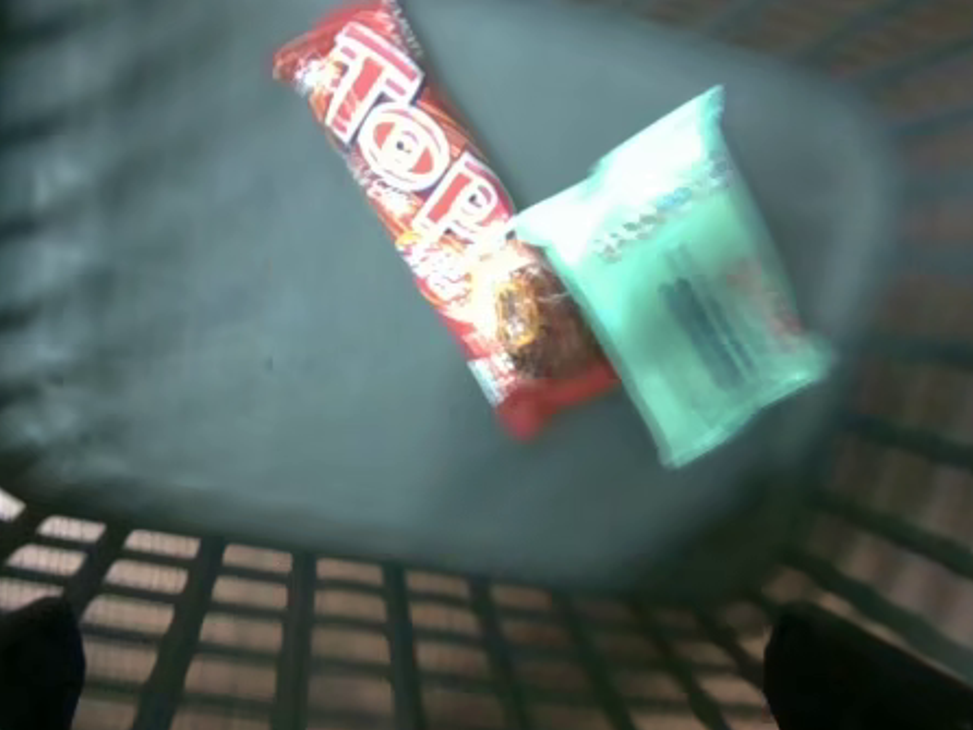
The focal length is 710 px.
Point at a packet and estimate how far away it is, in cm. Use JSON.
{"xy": [653, 236], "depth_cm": 26.7}
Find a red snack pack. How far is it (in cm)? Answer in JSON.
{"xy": [487, 282], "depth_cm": 27.4}
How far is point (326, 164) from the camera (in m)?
0.27
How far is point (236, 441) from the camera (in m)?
0.28
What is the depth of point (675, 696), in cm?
24.4
